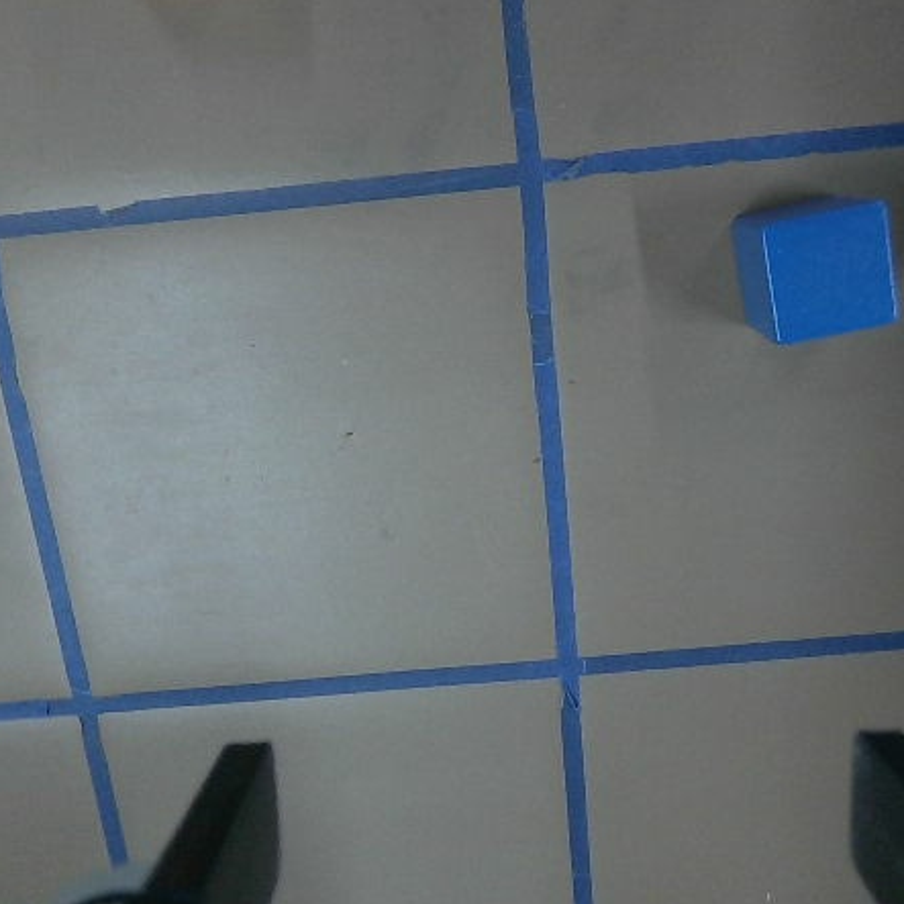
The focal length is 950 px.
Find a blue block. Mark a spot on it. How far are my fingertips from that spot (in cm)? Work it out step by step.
Where the fingertips would meet: pixel (557, 758), depth ≈ 16.0 cm
Blue block: pixel (817, 274), depth ≈ 37.2 cm
Forward = object depth - fingertip depth = 37.2 - 16.0 = 21.2 cm
Right of the fingertips ≈ 11.7 cm
Down from the fingertips ≈ -11.3 cm
Total distance = √(forward² + right² + down²) = √(21.2² + 11.7² + (-11.3)²) = 26.7 cm
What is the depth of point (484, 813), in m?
0.49
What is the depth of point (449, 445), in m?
0.45
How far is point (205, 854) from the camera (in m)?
0.11
